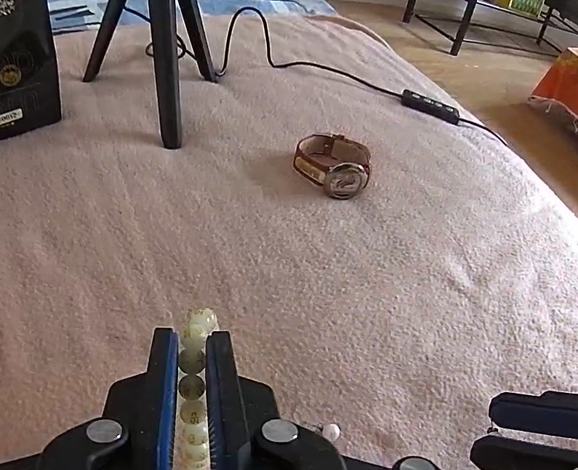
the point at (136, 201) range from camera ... 27.8 cm.
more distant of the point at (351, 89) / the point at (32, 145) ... The point at (351, 89).
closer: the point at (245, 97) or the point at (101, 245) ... The point at (101, 245).
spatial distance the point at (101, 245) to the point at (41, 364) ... 8.3 cm.
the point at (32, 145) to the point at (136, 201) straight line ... 10.5 cm.
